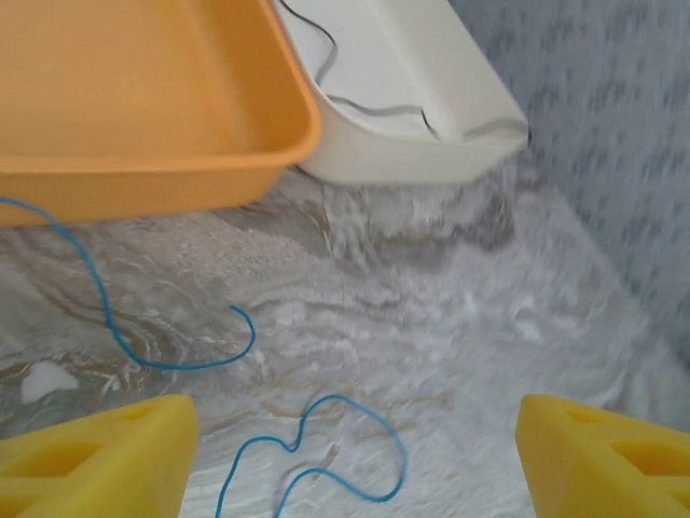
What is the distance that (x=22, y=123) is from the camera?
24.6 cm

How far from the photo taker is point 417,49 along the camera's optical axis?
0.519m

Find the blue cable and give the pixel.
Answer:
[194, 368]

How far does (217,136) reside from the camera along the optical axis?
1.028 feet

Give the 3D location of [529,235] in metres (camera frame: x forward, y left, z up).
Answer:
(0.472, -0.201, 0.027)

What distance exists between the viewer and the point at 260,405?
0.784ft

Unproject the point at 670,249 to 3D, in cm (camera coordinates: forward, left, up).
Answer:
(54.3, -41.5, 1.3)

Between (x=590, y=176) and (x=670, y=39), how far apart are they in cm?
17.9

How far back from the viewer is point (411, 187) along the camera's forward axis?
0.409 meters

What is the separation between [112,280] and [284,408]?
120mm

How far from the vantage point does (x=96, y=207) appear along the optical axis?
0.716 feet

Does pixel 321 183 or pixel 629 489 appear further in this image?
pixel 321 183

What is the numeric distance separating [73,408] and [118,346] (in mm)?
34

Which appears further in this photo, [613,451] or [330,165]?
[330,165]

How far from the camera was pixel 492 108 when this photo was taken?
0.450 m

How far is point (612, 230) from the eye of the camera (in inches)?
23.17

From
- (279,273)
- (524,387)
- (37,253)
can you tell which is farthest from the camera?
(524,387)

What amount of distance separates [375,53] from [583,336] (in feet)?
1.281
